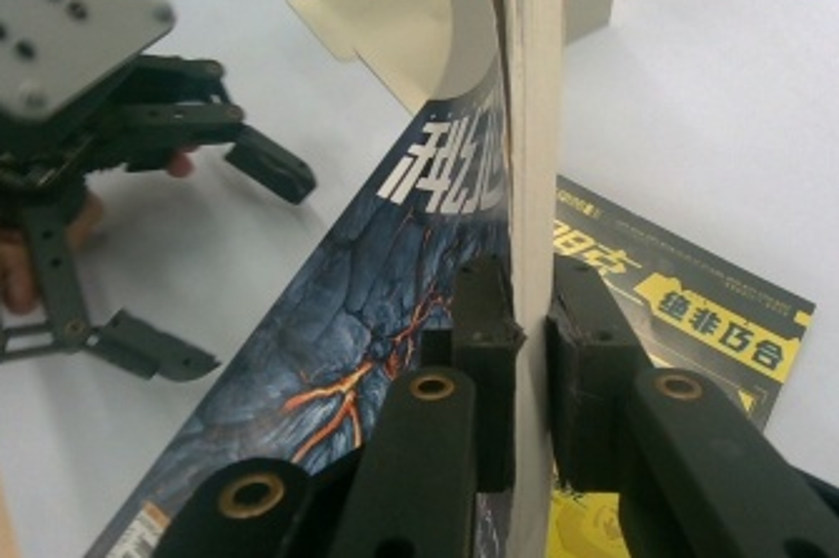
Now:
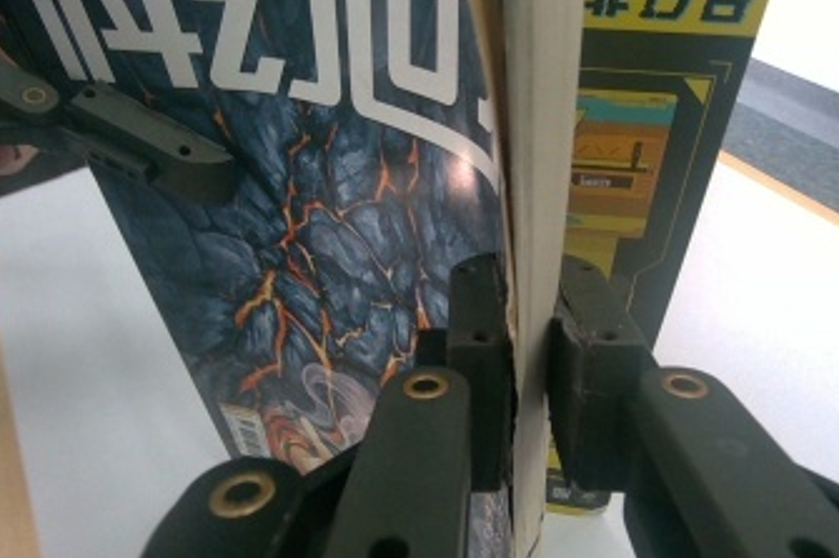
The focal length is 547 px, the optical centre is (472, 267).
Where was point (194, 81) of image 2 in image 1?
moved
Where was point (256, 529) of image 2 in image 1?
on the gripper
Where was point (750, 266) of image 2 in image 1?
out of view
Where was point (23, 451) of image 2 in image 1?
out of view
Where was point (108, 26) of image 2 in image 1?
moved
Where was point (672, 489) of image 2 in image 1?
on the gripper
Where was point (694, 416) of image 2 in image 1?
on the gripper
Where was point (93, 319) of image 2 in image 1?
hidden
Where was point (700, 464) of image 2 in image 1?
on the gripper
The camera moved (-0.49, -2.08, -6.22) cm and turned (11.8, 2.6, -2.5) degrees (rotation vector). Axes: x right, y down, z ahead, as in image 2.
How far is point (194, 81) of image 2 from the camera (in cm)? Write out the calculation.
In image 1: it moved, so can't triangulate
Estimated depth ≈ 14.3 cm
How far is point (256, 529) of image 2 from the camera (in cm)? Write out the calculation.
In image 1: it moves with the camera, so can't triangulate
Estimated depth ≈ 5.1 cm
